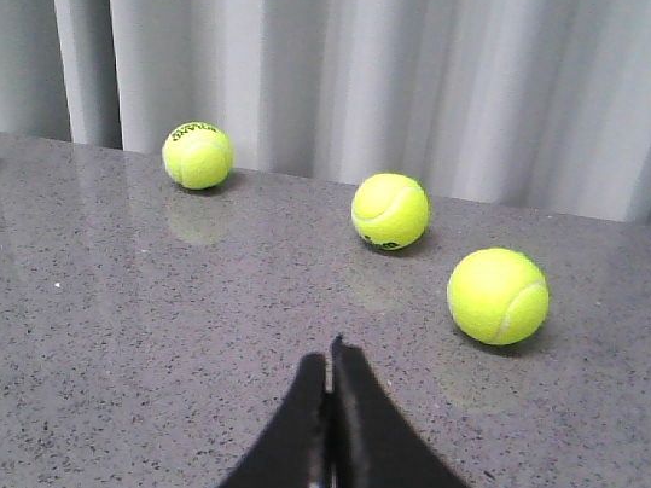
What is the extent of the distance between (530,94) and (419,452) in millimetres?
574

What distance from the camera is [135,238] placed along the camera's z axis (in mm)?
513

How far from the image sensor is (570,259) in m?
0.543

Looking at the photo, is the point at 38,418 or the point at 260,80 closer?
the point at 38,418

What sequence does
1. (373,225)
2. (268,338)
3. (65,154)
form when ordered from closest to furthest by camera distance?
1. (268,338)
2. (373,225)
3. (65,154)

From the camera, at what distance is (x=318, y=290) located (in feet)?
1.532

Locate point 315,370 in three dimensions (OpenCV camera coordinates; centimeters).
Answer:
(-0.2, 2.2, 10.4)

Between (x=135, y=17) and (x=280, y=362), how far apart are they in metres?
0.418

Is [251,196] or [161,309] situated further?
[251,196]

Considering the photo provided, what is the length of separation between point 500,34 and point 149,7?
0.355 meters

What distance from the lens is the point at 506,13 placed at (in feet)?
1.816

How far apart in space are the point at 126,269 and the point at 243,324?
0.116 m

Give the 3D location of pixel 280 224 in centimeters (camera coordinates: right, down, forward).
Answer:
(-4.2, -1.9, 55.8)

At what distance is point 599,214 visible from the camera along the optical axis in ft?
2.087

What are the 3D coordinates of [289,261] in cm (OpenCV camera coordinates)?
(-3.1, 1.5, 50.1)

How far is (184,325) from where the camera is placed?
0.415 meters

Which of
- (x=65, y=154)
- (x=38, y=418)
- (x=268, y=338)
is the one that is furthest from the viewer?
(x=65, y=154)

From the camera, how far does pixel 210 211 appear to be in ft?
1.866

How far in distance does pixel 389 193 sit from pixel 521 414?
20.7 centimetres

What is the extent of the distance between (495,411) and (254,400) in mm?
148

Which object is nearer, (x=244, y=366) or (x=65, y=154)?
(x=244, y=366)

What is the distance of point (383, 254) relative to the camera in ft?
1.718

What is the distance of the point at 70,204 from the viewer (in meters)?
0.558
